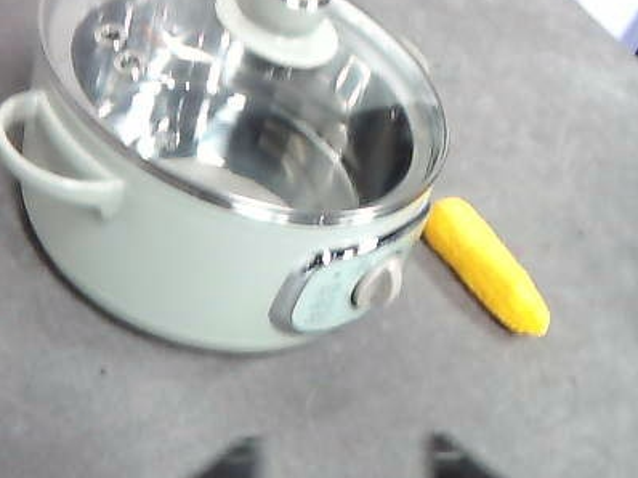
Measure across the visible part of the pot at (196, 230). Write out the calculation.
True size ≈ 22.4 cm
Opposite edges: (33, 75), (425, 222)
Size in the image = sqrt((425 - 33)^2 + (222 - 75)^2) = 419 px
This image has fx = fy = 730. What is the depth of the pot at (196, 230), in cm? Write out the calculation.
Depth = focal length * true size / size in the image = 730 * 22.4 / 419 = 39.0 cm
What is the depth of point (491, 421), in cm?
51.0
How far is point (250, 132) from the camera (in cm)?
53.2
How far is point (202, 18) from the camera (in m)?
0.467
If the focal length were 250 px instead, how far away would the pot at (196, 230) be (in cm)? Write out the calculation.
Depth = focal length * true size / size in the image = 250 * 22.4 / 419 = 13.4 cm
